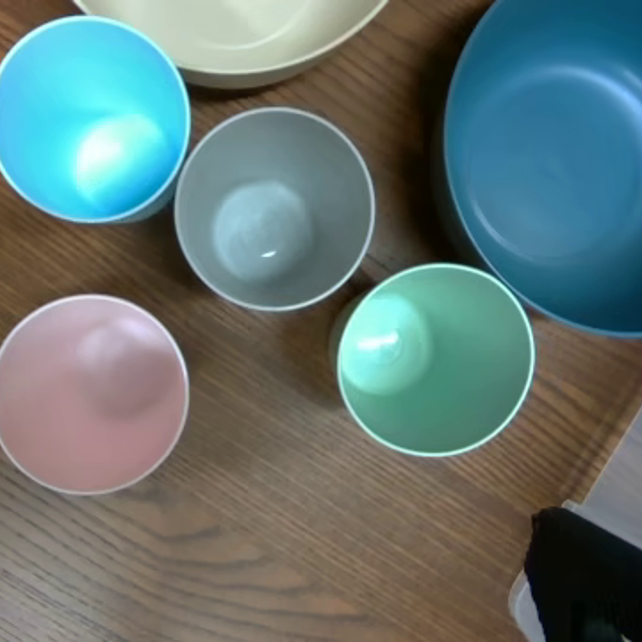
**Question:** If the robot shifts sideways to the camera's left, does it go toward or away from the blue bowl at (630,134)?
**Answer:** away from

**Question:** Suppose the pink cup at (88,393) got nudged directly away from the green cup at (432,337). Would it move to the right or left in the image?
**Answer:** left

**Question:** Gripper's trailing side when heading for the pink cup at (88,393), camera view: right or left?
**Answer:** right

